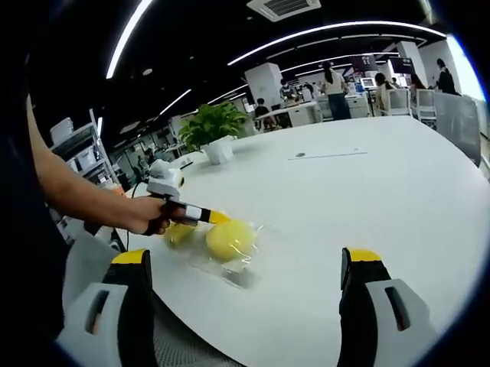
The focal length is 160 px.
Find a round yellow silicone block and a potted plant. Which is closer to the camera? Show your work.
Round yellow silicone block: pixel (230, 240), depth: about 25.5 cm
Potted plant: pixel (207, 131), depth: about 73.3 cm
Depths: 25.5 < 73.3
Closer to the camera: round yellow silicone block
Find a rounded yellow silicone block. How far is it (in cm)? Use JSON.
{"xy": [176, 233], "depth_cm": 35.2}
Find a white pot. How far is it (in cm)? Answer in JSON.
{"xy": [218, 151], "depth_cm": 82.3}
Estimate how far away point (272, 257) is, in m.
0.237
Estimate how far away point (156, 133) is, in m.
5.247
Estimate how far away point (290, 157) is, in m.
0.586
